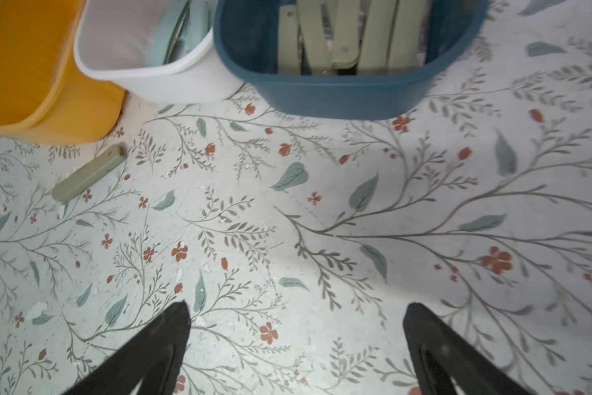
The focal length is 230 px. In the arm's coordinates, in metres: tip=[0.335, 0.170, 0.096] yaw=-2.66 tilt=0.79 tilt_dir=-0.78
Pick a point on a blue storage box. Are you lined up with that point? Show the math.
Blue storage box: pixel (350, 97)
Going straight down, the gripper lands at: (329, 291)
Gap right in the picture ≈ 0.025 m
Gap up in the picture ≈ 0.111 m
Picture right, in the arm's axes = (cos(yaw), sin(yaw)) = (cos(-2.66), sin(-2.66)) = (-0.886, -0.463)
Picture up, in the arm's axes = (-sin(yaw), cos(yaw)) = (0.463, -0.886)
Move = gap right × picture right + gap up × picture up = 0.025 × (-0.886, -0.463) + 0.111 × (0.463, -0.886) = (0.029, -0.110) m
Target = tip + move = (0.335, 0.170) + (0.029, -0.110) = (0.364, 0.060) m
Length of the move = √(0.029² + (-0.110)²) = 0.114 m
Lined up (within 0.02 m)? 0.114 ≥ 0.02, so no
